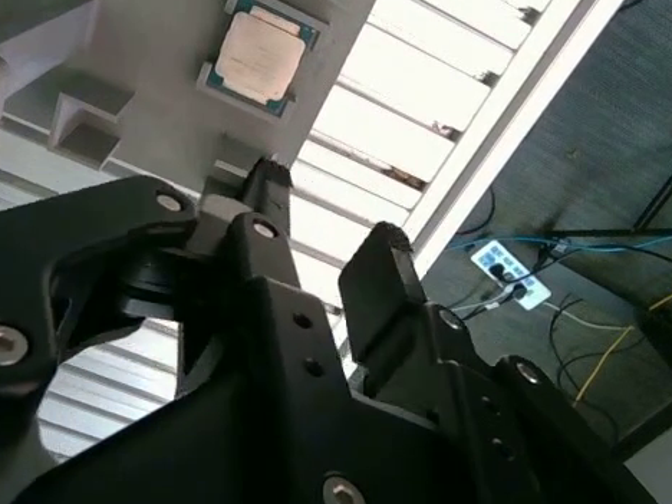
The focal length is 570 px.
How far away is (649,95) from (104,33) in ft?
3.99

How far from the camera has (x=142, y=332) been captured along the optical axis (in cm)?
45.1

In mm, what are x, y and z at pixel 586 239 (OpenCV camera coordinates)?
(556, -29, 1315)

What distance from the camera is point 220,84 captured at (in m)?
0.33

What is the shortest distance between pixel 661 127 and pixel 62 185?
1.27 metres

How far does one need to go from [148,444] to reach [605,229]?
1.49 m

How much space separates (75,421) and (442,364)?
1.621 feet

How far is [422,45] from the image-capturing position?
0.34 metres

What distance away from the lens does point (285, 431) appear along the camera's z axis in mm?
70

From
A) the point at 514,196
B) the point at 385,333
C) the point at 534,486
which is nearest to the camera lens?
the point at 534,486

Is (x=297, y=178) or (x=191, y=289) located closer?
(x=191, y=289)

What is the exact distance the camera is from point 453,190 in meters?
0.40

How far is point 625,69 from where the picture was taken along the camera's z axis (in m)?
1.20

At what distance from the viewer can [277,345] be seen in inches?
3.25

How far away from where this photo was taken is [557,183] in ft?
4.36

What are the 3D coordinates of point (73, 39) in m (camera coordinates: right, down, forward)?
(-0.143, -0.116, 0.297)

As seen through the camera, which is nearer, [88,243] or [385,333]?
[88,243]
